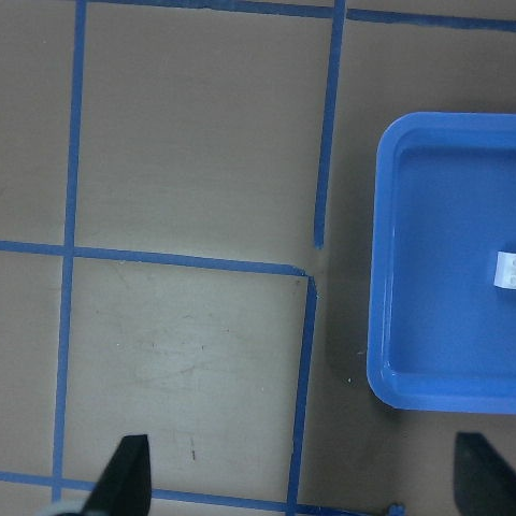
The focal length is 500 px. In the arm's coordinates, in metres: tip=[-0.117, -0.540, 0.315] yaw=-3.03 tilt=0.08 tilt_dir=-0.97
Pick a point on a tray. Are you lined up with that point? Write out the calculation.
Tray: pixel (397, 382)
Going straight down, the gripper lands at: (293, 304)
Offset right in the image: about 0.095 m
Offset up in the image: about -0.074 m
Image right, in the arm's axes = (cos(yaw), sin(yaw)) = (cos(-3.03), sin(-3.03)) = (-0.994, -0.111)
Image up, in the arm's axes = (-sin(yaw), cos(yaw)) = (0.111, -0.994)
Move = offset right * image right + offset up * image up = 0.095 * (-0.994, -0.111) + (-0.074) * (0.111, -0.994) = (-0.103, 0.063) m
Goal = tip + move = (-0.117, -0.540) + (-0.103, 0.063) = (-0.220, -0.477) m
Length of the move = sqrt((-0.103)^2 + 0.063^2) = 0.121 m
Lined up (within 0.02 m)? 0.121 >= 0.02, so no
